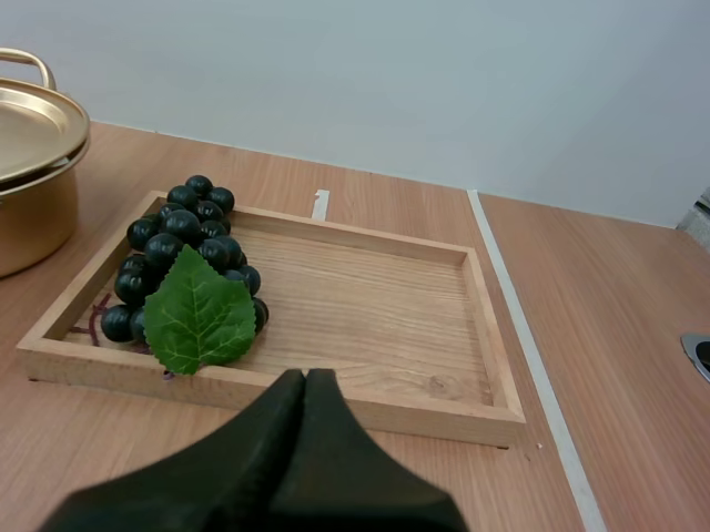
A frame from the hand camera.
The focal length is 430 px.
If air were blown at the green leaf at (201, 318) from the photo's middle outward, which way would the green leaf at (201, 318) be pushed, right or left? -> left
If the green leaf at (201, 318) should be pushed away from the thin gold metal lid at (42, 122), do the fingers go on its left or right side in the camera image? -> left
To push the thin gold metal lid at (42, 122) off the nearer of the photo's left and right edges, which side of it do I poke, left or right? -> right
